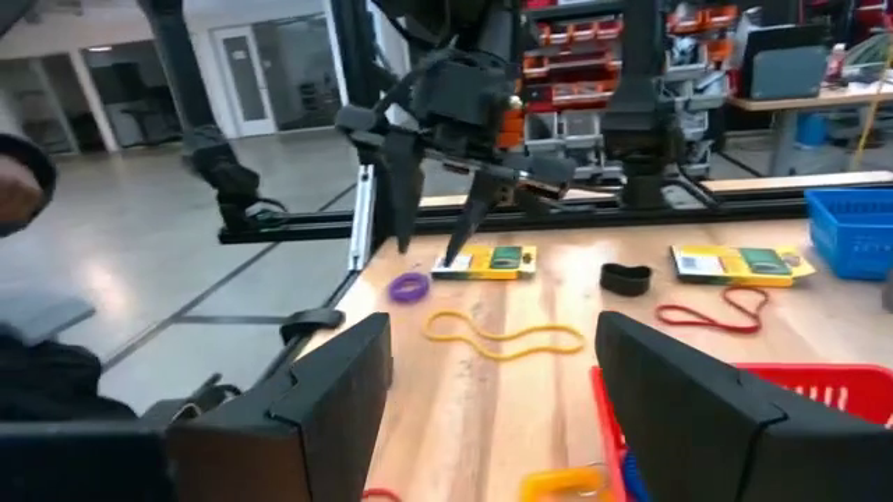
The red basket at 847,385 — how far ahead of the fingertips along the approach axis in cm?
10.5cm

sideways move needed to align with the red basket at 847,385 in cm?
20.4cm to the right

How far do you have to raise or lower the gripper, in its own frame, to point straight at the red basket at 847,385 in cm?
9.6cm down

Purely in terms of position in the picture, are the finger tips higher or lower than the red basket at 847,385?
higher

